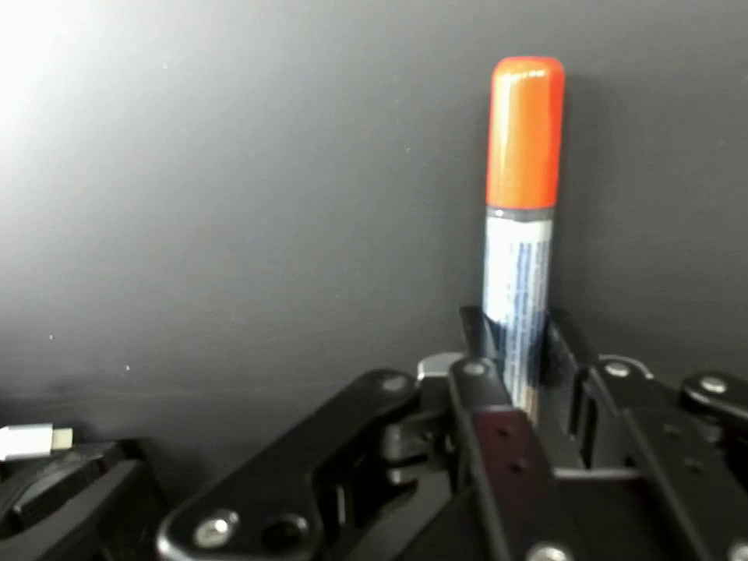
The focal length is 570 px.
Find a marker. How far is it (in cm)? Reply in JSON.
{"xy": [526, 84], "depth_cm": 14.1}
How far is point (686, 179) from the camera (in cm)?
15.9
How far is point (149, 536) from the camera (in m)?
0.187
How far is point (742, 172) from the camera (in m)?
0.156
